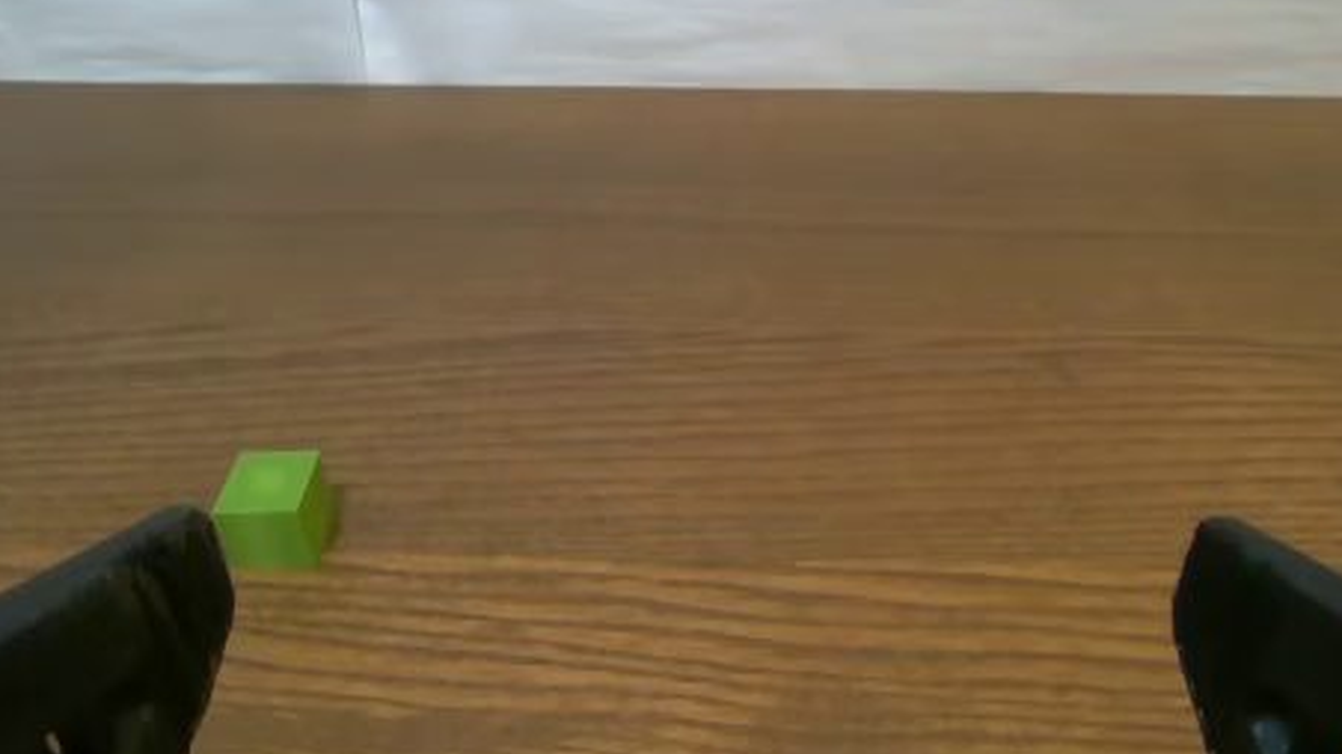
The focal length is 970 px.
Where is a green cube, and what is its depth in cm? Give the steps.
Pixel: (274, 497)
Edge pixels: (273, 452), (273, 568)
Apparent span = 568 - 452 = 116 px
Real span ≈ 3.6 cm
Distance = focal length × real span / apparent span = 970 × 3.6 / 116 = 30.1 cm
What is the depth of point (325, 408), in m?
0.369
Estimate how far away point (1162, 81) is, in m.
0.610
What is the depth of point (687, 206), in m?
0.496
